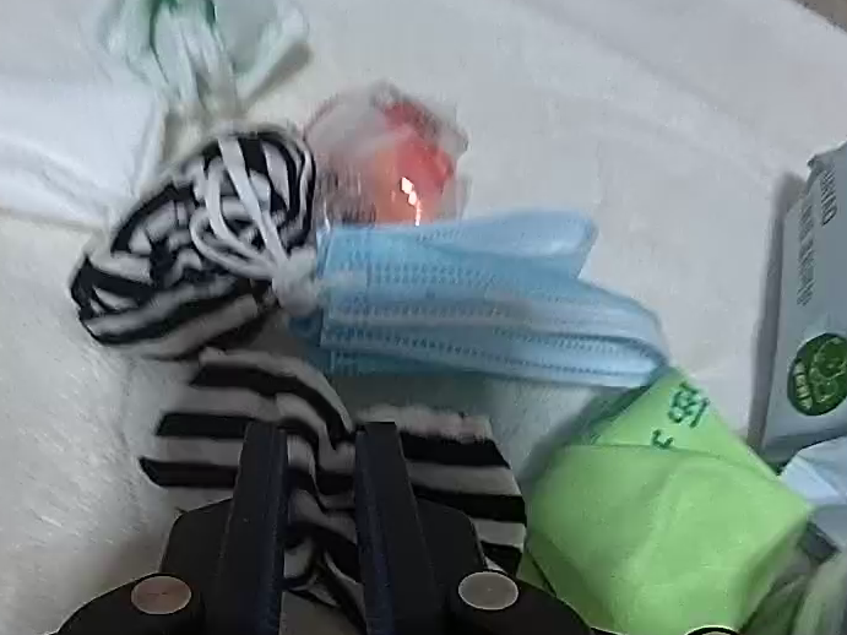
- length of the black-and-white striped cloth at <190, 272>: 65 millimetres
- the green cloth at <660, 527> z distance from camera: 138 millimetres
